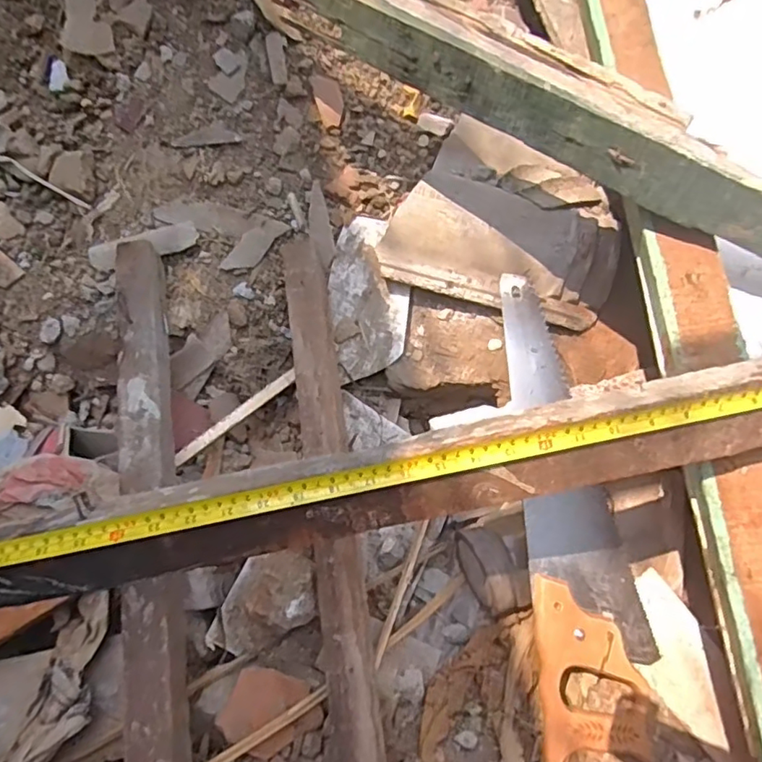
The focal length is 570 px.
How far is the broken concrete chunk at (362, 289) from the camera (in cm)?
70.4
